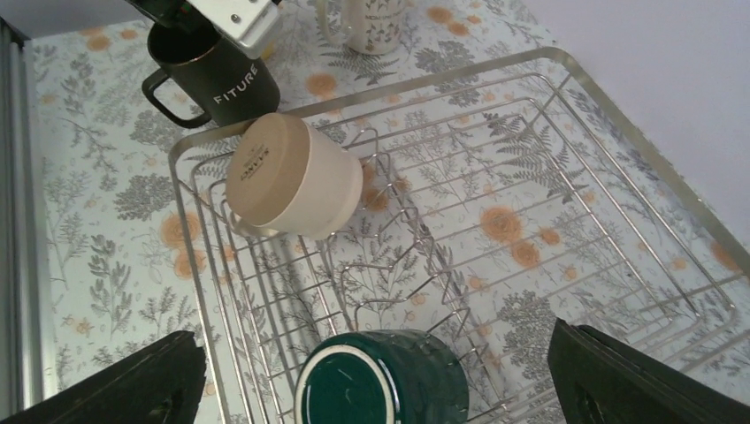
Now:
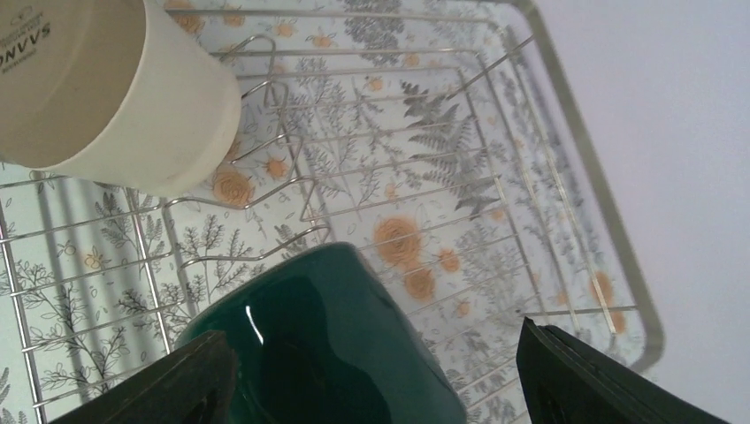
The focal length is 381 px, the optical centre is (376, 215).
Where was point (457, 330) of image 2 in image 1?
[568, 291]
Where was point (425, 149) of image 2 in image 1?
[512, 156]
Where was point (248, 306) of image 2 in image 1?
moved
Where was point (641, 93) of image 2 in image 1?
[701, 66]
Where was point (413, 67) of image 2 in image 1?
[491, 102]
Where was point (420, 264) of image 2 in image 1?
[523, 240]
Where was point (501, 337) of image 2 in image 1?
[616, 298]
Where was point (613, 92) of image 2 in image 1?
[675, 74]
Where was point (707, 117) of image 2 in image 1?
out of view
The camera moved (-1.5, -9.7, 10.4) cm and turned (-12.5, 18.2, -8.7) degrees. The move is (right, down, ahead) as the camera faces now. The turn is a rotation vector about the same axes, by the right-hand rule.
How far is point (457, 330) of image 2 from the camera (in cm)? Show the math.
Match in image 1: (568, 291)
Lens distortion: small
Corrected for the turn = (568, 291) rotated by (12.5, -18.2, 8.7) degrees = (425, 220)
Shift in y = 220 − 330 = -110 px
Pixels from centre = 220 − 215 = 5 px
Depth = (focal length × move down − pixels from centre × move ahead) ÷ shift = (381 × (-9.7) − 5 × 10.4) ÷ (-110) = (-3695.7 − 52) ÷ (-110) = -3747.7 ÷ (-110) = 34.1 cm
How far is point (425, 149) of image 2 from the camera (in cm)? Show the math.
Match in image 1: (512, 156)
Lens distortion: small
Corrected for the turn = (512, 156) rotated by (12.5, -18.2, 8.7) degrees = (403, 85)
Shift in y = 85 − 149 = -64 px
Pixels from centre = 85 − 215 = -130 px
Depth = (focal length × move down − pixels from centre × move ahead) ÷ shift = (381 × (-9.7) − (-130) × 10.4) ÷ (-64) = (-3695.7 − (-1352)) ÷ (-64) = -2343.7 ÷ (-64) = 36.6 cm
